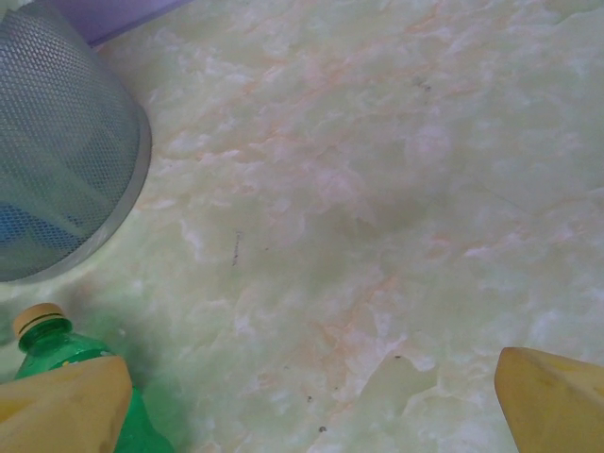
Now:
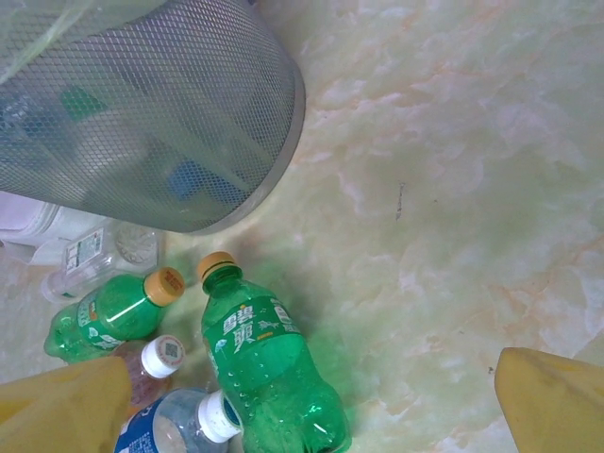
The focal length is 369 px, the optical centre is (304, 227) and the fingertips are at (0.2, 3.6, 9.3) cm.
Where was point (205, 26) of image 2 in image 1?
[31, 69]
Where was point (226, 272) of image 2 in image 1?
[51, 326]
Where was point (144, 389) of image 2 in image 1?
out of view
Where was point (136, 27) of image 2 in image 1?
out of view
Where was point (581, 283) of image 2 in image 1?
[374, 317]
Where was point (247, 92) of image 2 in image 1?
[83, 138]
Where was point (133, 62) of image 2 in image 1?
out of view
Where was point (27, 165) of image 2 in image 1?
out of view
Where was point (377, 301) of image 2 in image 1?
[214, 345]
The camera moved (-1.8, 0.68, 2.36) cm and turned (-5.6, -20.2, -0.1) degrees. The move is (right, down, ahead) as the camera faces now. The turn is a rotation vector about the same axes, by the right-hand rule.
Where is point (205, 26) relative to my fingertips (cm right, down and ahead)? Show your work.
Match in image 1: (31, 69)
Lens distortion: small
Corrected for the turn = (31, 69) rotated by (5.6, 20.2, 0.1) degrees = (190, 55)
Disparity in y = 55 - 26 = 29 px
Pixels from centre = 55 - 227 = -172 px
Depth = (focal length * move down - pixels from centre * move ahead) / disparity = (369 * 0.68 - (-172) * 2.36) / 29 = (250.92 - (-405.92)) / 29 = 656.84 / 29 = 22.6 cm
Right of the camera ≈ -6.2 cm
Down from the camera ≈ -12.4 cm
Offset = (right, down, depth) - fingertips = (-6.2, -12.4, 22.6) - (0.2, 3.6, 9.3) = (-6.4, -16.0, 13.3) cm
If I closed now, would that point be between the fingertips? no
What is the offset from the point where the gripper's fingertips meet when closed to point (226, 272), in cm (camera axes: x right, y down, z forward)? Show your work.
Match in image 1: (51, 326)
Lens distortion: small, but the parallax is too slight for a reliable depth
Depth by eye ≈ 27.7 cm
Right of the camera = (x - centre x) * depth / focal length = (226 - 304) * 27.7 / 369 = -5.9 cm
Down from the camera = (y - centre y) * depth / focal length = (272 - 227) * 27.7 / 369 = 3.4 cm
Offset = (right, down, depth) - fingertips = (-5.9, 3.4, 27.7) - (0.2, 3.6, 9.3) = (-6.1, -0.2, 18.4) cm
If I closed now, would that point be between the fingertips? no
